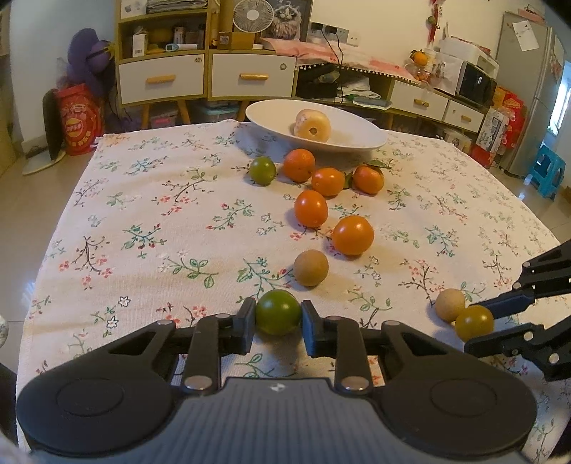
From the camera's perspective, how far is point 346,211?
0.270 meters

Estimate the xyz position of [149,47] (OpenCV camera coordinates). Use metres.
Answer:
(-0.543, -0.837, 0.801)

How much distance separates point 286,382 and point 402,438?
32 millimetres

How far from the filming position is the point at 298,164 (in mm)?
281

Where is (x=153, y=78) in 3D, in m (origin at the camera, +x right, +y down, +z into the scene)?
(-0.502, -0.675, 0.843)

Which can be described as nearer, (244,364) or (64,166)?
(244,364)

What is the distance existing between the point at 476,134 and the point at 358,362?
87.09 inches

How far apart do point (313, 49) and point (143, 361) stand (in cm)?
130.3

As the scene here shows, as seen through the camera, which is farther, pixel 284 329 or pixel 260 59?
pixel 260 59

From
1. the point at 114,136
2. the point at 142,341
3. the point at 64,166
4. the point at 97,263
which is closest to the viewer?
the point at 142,341

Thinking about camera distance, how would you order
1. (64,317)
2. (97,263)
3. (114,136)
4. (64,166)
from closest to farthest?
(64,317), (97,263), (114,136), (64,166)

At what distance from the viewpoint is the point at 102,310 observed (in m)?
0.149

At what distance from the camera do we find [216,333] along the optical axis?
91 millimetres

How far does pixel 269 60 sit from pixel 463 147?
1.485m

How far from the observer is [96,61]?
715 millimetres

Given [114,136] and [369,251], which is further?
[114,136]

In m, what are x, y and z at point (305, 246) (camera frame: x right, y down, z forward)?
(0.023, 0.002, 0.222)

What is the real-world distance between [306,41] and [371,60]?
0.356 metres

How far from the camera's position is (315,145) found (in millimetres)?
295

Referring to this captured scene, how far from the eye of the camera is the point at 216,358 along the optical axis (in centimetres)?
7.2

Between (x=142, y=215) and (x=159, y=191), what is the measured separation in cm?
3.9

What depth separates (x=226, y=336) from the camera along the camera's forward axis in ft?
0.329

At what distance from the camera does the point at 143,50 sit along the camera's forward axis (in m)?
0.760
